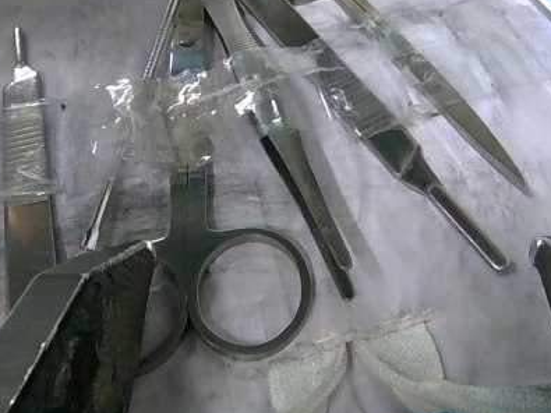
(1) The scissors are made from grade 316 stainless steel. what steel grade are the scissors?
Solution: They're grade 316 stainless steel.
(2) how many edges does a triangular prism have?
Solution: nine
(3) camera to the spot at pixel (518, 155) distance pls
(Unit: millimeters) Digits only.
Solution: 113
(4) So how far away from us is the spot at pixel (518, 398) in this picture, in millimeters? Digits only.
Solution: 83
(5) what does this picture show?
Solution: A set of metal hand instruments, such as scissors and tweezers, held under clear plastic on a pale grey surface.
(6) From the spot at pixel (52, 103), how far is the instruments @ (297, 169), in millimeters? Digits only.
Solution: 67
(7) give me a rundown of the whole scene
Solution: Several metal dissection-style tools, including scissors, tweezers and scalpel handles, lie on a pale grey surface with clear tape or plastic across them. A dark gripper finger with a worn face pokes in at the lower left, and a bit of another dark part shows at the right edge. Near the bottom there are some pale fabric strips that look like ties.
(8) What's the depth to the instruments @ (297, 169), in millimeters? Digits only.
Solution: 114
